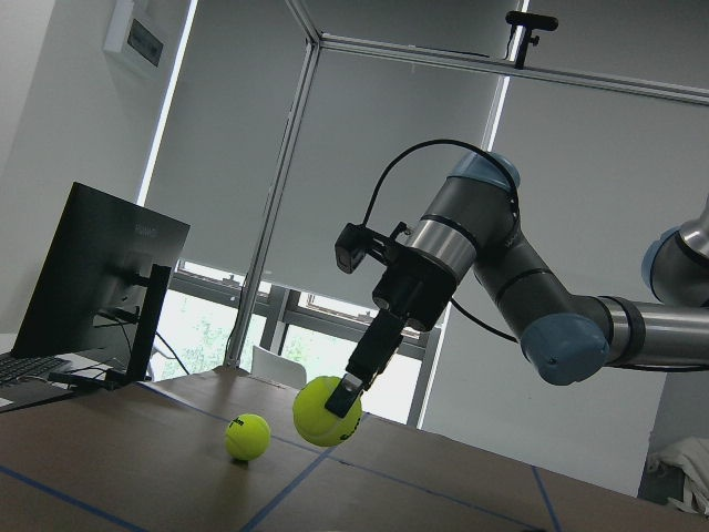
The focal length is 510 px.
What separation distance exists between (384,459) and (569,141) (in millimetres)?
1902

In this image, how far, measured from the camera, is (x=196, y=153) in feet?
9.27

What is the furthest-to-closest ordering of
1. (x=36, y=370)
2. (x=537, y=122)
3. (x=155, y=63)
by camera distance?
(x=155, y=63)
(x=537, y=122)
(x=36, y=370)

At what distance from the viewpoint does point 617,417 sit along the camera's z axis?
2169 mm

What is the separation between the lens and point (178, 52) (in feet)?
9.30

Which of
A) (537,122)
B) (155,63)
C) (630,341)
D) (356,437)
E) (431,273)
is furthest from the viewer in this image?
(155,63)

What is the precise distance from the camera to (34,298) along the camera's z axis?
2.819 feet

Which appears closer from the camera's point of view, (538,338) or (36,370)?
(538,338)

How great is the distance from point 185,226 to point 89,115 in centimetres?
137.2

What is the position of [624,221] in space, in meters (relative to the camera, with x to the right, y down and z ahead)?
(1.189, -0.207, 2.267)

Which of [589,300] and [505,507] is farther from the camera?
[505,507]

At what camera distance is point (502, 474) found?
1.05 metres

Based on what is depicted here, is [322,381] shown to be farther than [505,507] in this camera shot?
No

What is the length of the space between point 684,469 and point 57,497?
2.47 meters

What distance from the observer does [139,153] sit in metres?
2.72

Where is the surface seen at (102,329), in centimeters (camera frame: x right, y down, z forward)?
(-52.8, 12.9, 107.5)

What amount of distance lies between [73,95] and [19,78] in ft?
0.93

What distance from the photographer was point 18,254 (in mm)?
2112

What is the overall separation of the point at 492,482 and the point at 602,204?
170.0cm

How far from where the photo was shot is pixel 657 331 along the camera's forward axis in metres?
0.57

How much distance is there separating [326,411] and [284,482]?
235mm

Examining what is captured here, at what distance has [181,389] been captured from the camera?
104.6 cm

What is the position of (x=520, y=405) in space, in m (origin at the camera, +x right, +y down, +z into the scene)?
(0.722, 0.598, 2.244)
